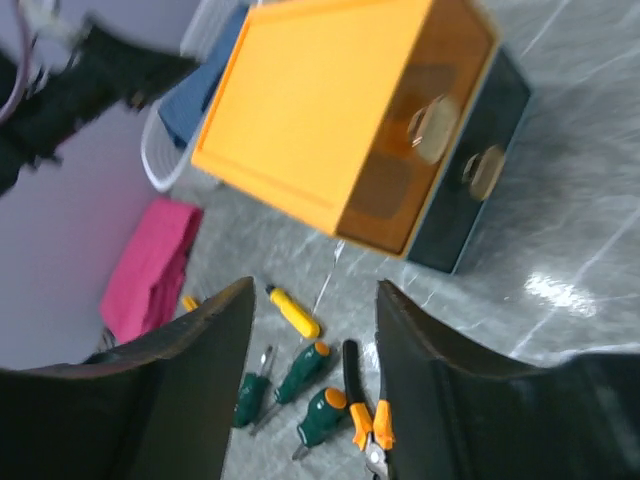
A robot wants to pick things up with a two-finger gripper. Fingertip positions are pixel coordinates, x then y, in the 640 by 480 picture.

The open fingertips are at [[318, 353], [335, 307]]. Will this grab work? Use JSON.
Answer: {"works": false, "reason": "slips"}

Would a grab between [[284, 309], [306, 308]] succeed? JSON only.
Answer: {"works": false, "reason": "too_narrow"}

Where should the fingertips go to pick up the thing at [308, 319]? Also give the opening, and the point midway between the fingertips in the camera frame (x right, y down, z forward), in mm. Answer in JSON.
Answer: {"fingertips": [[287, 328], [302, 289]], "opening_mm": 48, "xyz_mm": [-38, 80, 446]}

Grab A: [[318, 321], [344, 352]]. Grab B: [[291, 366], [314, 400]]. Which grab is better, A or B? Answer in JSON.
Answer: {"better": "B", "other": "slips"}

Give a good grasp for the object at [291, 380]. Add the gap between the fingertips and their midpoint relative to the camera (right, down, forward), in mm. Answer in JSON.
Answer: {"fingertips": [[321, 337], [335, 366]], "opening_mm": 35, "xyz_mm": [0, 113, 393]}

